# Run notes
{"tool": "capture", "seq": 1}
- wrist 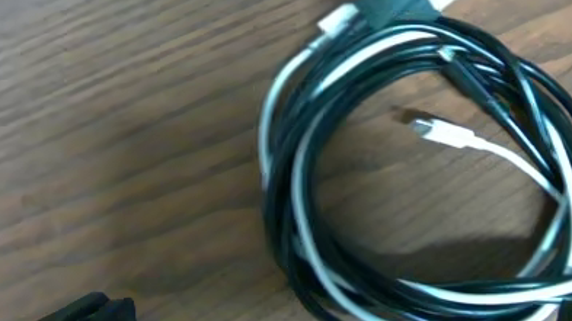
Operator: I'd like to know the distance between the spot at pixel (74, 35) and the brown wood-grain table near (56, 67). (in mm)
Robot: About 15 millimeters.
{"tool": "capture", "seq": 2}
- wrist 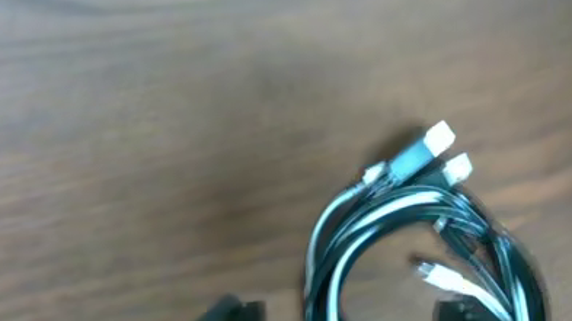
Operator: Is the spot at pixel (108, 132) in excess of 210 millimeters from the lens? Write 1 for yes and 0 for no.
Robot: 1
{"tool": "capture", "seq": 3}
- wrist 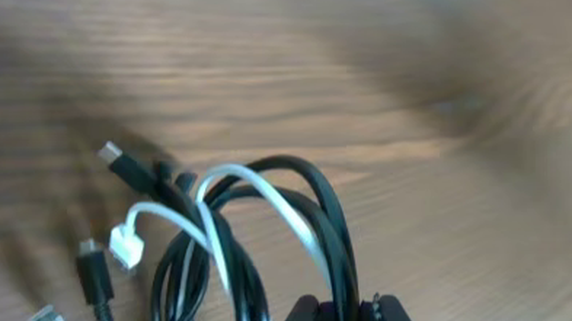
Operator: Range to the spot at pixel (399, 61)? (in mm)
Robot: About 402 millimeters.
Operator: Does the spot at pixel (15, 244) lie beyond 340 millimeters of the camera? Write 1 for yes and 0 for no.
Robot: 0
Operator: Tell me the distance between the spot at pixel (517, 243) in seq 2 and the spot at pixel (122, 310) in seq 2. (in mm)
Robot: About 213 millimeters.
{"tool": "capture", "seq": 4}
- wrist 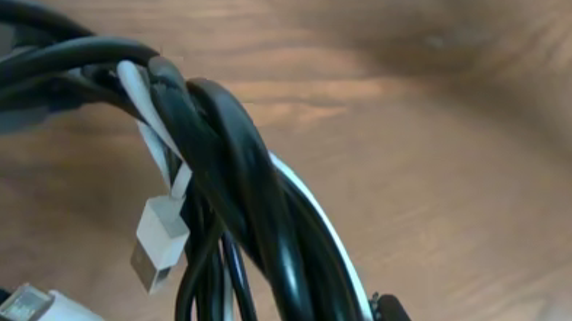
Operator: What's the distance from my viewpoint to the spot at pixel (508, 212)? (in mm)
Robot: About 349 millimeters.
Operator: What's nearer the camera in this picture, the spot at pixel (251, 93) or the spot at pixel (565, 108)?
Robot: The spot at pixel (251, 93).
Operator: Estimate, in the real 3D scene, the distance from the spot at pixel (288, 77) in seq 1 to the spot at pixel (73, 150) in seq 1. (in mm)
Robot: About 86 millimeters.
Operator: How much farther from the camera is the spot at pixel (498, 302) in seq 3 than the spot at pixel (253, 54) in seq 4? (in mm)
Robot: 64 millimeters.
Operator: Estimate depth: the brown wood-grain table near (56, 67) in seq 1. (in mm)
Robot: About 200 millimeters.
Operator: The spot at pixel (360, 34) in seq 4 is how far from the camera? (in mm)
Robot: About 346 millimeters.
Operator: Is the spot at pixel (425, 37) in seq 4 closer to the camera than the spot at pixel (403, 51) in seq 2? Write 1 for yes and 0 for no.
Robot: 0
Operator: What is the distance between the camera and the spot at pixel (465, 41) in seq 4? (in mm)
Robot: About 393 millimeters.
